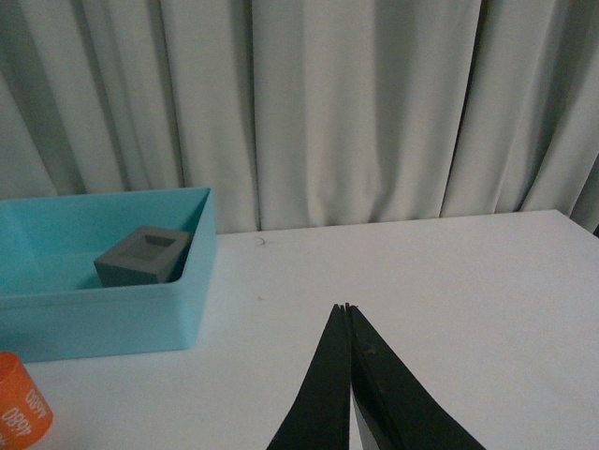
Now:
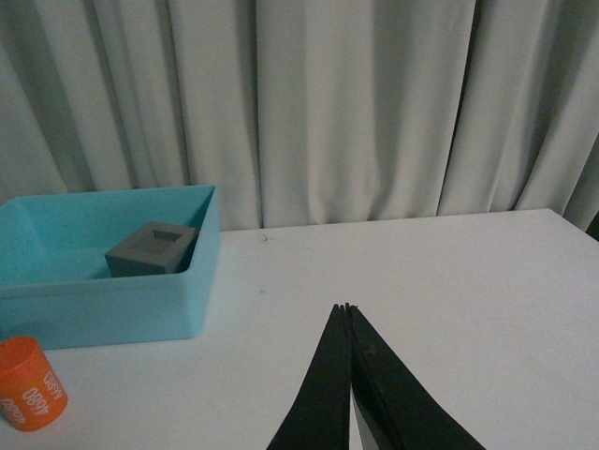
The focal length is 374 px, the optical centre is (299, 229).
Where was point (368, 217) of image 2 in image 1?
[369, 219]
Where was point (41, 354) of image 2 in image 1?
[23, 371]
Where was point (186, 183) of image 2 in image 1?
[181, 185]
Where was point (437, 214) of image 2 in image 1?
[440, 215]
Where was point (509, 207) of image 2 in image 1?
[515, 208]
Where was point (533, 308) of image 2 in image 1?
[542, 316]
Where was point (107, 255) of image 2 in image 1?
[96, 262]
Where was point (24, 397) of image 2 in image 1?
[4, 417]
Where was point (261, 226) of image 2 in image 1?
[259, 229]
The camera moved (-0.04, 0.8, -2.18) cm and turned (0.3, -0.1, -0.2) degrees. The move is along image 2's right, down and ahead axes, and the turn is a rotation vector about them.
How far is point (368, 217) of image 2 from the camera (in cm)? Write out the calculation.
Same point in image 1: (369, 219)
Lens distortion: small
Corrected for the turn = (369, 219) rotated by (-0.3, 0.1, 0.2) degrees = (370, 221)
Disparity in y = 221 - 217 = 4 px, too small to triangulate
Depth by eye ≈ 69.6 cm
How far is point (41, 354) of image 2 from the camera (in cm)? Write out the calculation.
Same point in image 1: (23, 371)
Lens distortion: small
Corrected for the turn = (23, 371) rotated by (-0.3, 0.1, 0.2) degrees = (23, 372)
Disparity in x = 23 - 41 = -18 px
Pixels from centre = 23 - 299 = -276 px
Depth = (focal length · move right - pixels from centre · move ahead) / disparity = (374 · (-0.04) - (-276) · (-2.18)) / (-18) = (-14.96 - 601.68) / (-18) = -616.64 / (-18) = 34.3 cm
